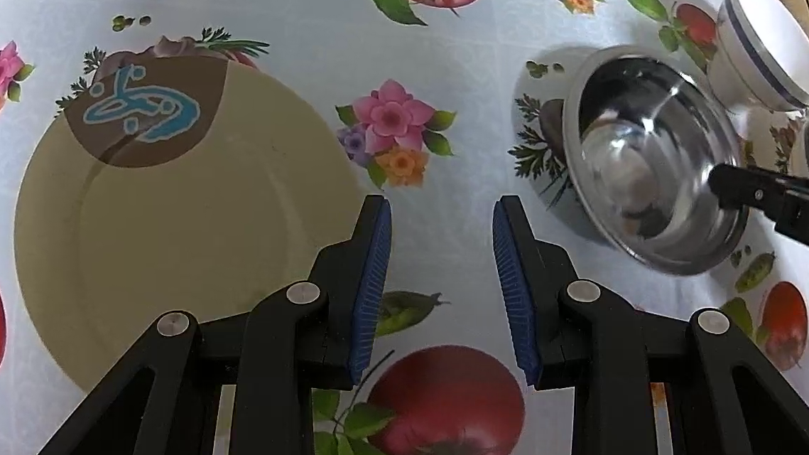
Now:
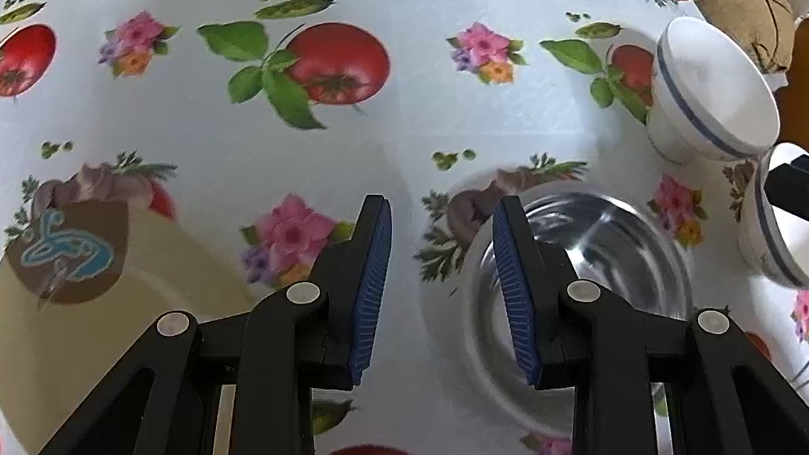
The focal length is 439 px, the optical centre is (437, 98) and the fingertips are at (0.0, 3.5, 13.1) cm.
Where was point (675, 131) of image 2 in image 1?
[737, 76]
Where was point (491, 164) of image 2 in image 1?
[577, 79]
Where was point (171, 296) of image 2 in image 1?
[264, 164]
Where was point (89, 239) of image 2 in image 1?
[172, 97]
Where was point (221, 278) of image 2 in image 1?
[328, 141]
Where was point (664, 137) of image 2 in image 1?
[724, 85]
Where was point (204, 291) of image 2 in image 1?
[306, 154]
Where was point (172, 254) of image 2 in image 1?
[272, 115]
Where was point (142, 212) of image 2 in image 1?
[243, 70]
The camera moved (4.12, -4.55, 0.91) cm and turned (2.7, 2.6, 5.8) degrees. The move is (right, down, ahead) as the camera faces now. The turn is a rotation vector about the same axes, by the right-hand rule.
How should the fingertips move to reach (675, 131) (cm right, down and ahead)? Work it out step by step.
In image 1: (737, 76)
Lens distortion: too large to triangulate
Depth ≈ 25.5 cm
Right of the camera ≈ 15.5 cm
Down from the camera ≈ 2.1 cm
From the fingertips = (right, down, depth) - fingertips = (15.5, 2.1, 25.5) - (0.0, 3.5, 13.1) = (15.5, -1.4, 12.4) cm
Between the fingers? no
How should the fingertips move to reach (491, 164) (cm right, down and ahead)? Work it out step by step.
In image 1: (577, 79)
Lens distortion: small
Corrected for the turn = (577, 79) rotated by (-2.7, -2.6, -5.8) degrees = (554, 87)
Parallax in y = 87 - 164 = -77 px
Pixels from centre = 87 - 98 = -11 px
Depth = (focal length × move down - pixels from centre × move ahead) / parallax = (439 × (-4.55) - (-11) × 0.91) / (-77) = (-1997.45 - (-10.01)) / (-77) = -1987.44 / (-77) = 25.8 cm
Right of the camera = (x - centre x) × depth / focal length = (491 - 437) × 25.8 / 439 = 3.2 cm
Down from the camera = (y - centre y) × depth / focal length = (164 - 98) × 25.8 / 439 = 3.9 cm
From the fingertips = (right, down, depth) - fingertips = (3.2, 3.9, 25.8) - (0.0, 3.5, 13.1) = (3.2, 0.4, 12.7) cm
Between the fingers? no
